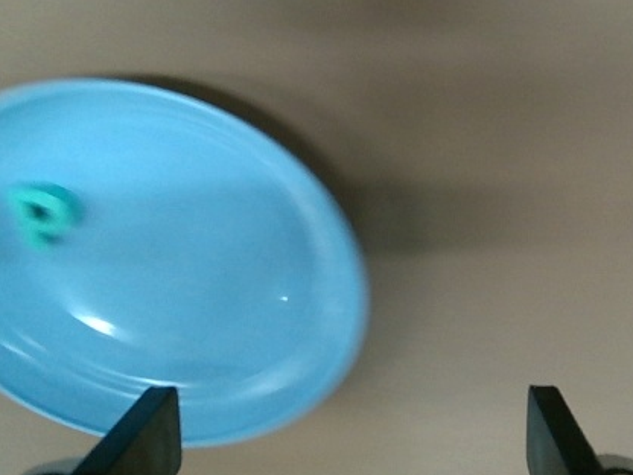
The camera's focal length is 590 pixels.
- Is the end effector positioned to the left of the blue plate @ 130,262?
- no
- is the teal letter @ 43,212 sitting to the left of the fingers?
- yes
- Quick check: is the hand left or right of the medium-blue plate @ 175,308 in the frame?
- right
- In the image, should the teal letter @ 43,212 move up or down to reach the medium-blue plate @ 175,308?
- down
